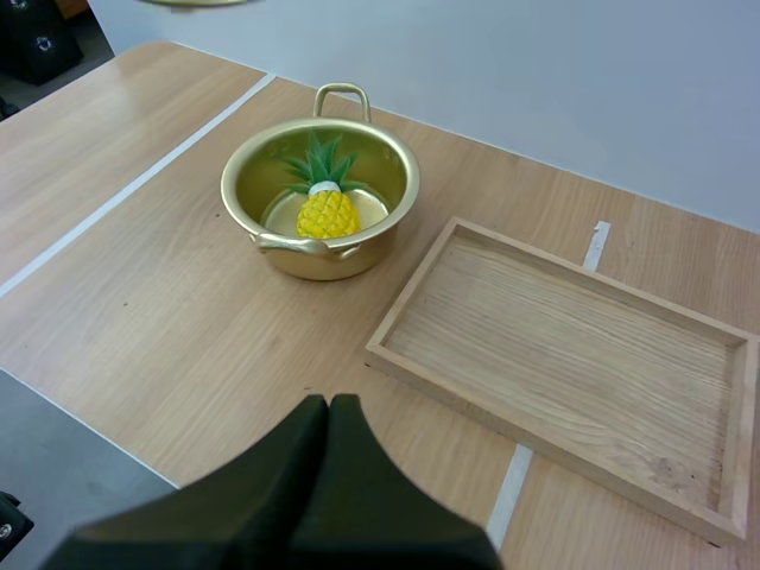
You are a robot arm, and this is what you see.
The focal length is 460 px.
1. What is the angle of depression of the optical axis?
54°
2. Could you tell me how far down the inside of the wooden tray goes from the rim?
1.6 cm
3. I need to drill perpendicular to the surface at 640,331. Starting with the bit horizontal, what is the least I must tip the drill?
89°
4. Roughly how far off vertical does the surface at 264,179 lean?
13°
